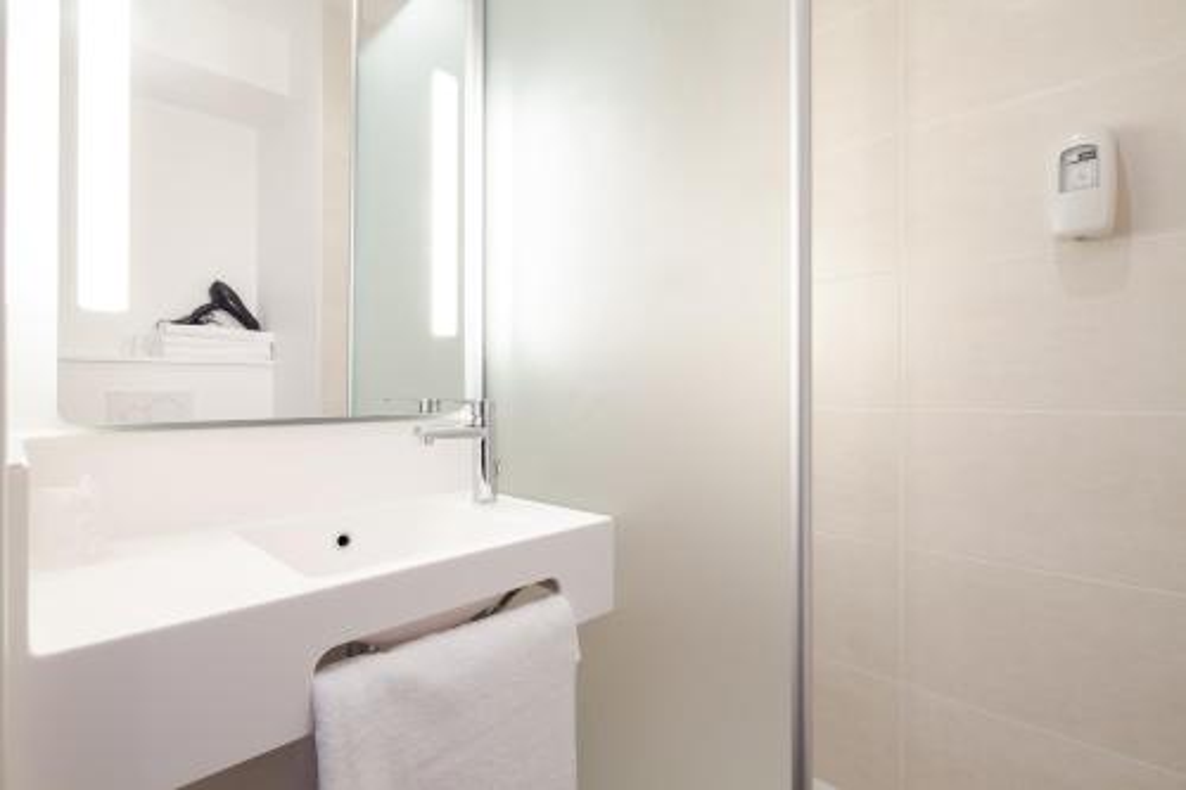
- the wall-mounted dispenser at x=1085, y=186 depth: 112.5 centimeters.
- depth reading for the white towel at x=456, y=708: 95.9 centimeters.
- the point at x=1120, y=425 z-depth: 114.4 centimeters.
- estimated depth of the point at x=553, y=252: 128.1 centimeters.
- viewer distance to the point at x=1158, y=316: 110.7 centimeters.
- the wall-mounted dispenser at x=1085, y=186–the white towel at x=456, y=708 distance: 119.7 centimeters.
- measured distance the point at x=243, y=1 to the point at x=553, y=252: 64.4 centimeters.
